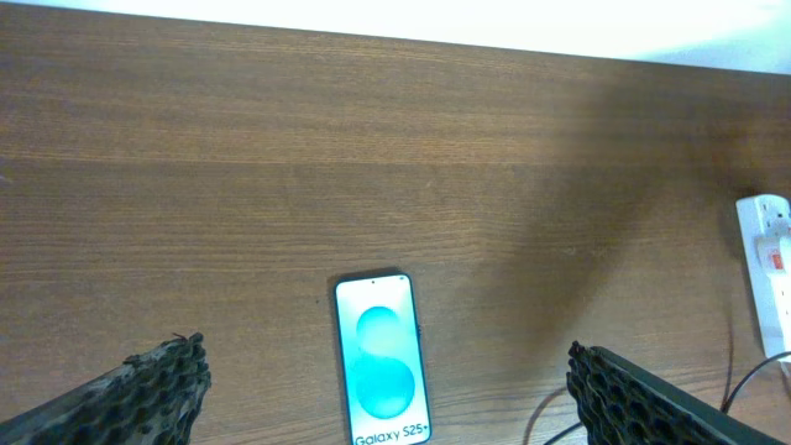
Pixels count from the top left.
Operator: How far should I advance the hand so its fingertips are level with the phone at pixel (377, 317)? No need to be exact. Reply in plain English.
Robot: For the fingertips to be even with the phone at pixel (377, 317), the arm must advance 0.23 m.
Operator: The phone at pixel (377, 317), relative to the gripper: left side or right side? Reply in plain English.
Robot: To line up with the phone at pixel (377, 317), the gripper must shift left.
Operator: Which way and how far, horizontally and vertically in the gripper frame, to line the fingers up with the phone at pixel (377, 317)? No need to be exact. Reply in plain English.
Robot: The sideways and vertical offset from the gripper's axis to the phone at pixel (377, 317) is 0.02 m left and 0.18 m down.
